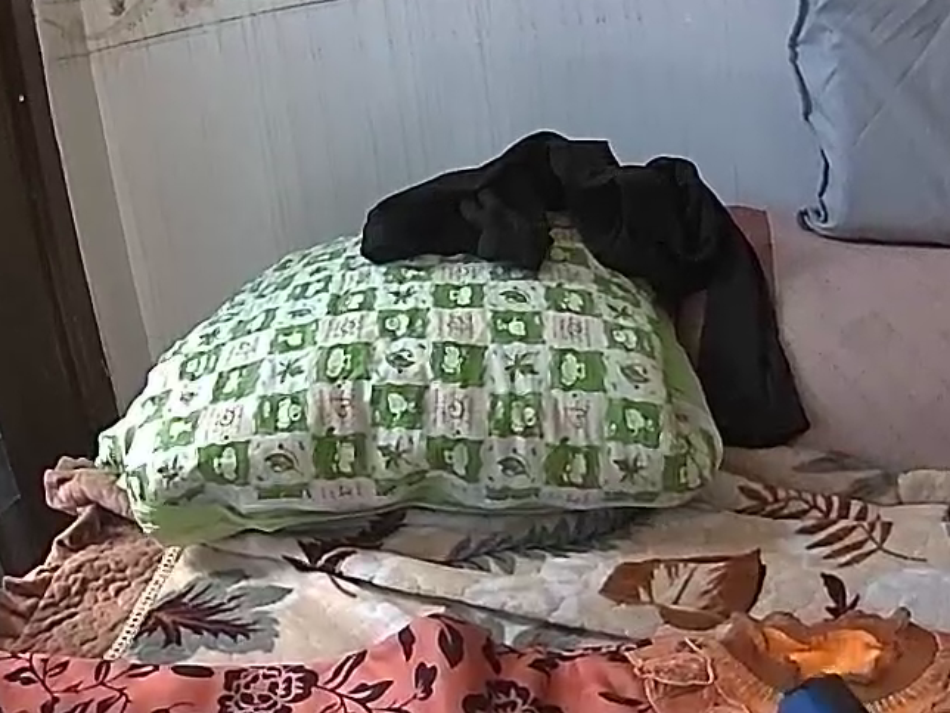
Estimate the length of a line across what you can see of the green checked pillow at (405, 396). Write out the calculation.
Real size: about 21.3 cm
Endpoints: (396, 265), (414, 505)
Size in the image = sqrt((414 - 396)^2 + (505 - 265)^2) = 241 px
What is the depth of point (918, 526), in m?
0.679
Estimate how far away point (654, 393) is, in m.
0.697
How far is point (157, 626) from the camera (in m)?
0.694
